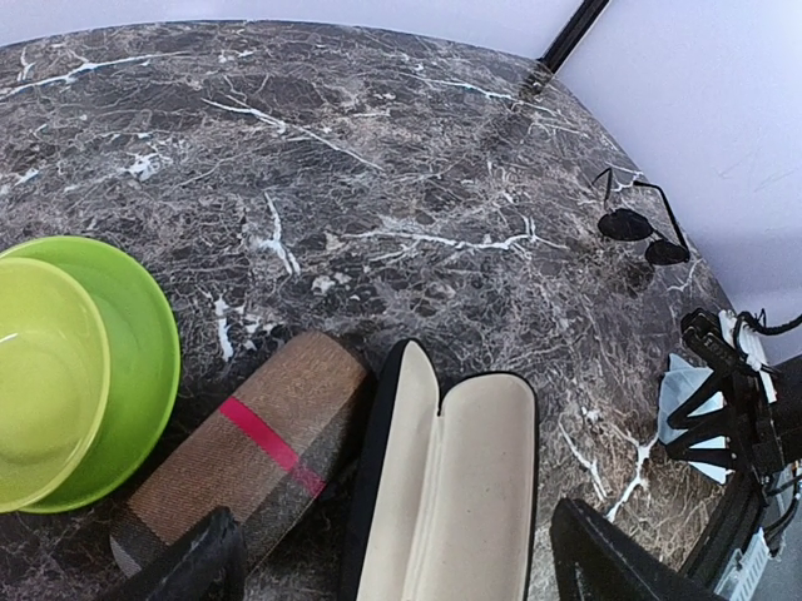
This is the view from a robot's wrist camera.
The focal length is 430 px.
Q: whats the distance to the bowl at pixel x=54, y=343 from the gripper fingers
In millimeters, please. Answer in JSON.
A: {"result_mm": 188}
Q: Figure out the distance from the fingertips to the brown striped case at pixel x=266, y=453. In millimeters, please. Answer in JSON.
A: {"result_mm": 97}
